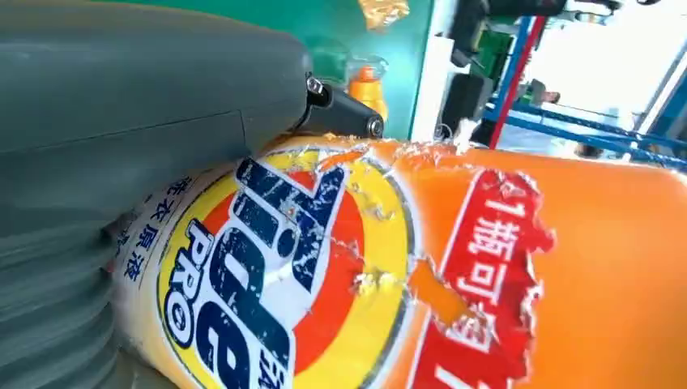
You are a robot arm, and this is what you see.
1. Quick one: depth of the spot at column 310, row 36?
42.8 centimeters
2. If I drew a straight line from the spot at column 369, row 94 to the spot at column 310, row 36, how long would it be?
11.8 centimeters
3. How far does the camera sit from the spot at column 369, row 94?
50.3 centimeters
